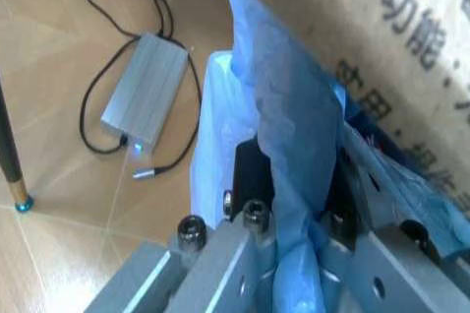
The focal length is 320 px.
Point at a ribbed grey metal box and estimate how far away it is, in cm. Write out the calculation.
Pixel: (143, 97)
Edges: (121, 78), (171, 102)
Span in pixels = √((171 − 121)² + (102 − 78)²) = 55 px
Physical span ≈ 13.8 cm
Distance from the camera = focal length × physical span / span in pixels = 320 × 13.8 / 55 = 80.3 cm
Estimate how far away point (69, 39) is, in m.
0.882
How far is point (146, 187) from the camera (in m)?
0.780
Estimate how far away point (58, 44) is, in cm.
86.9
